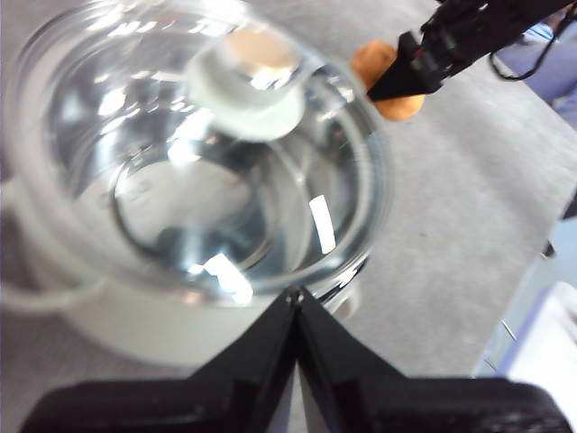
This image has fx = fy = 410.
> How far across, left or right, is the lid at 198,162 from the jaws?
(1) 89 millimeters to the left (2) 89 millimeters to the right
1
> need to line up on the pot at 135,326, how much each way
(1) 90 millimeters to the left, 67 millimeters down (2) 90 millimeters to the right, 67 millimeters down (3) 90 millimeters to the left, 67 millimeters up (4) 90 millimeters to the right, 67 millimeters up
1
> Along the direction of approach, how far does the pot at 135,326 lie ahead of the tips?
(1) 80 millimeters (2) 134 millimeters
1
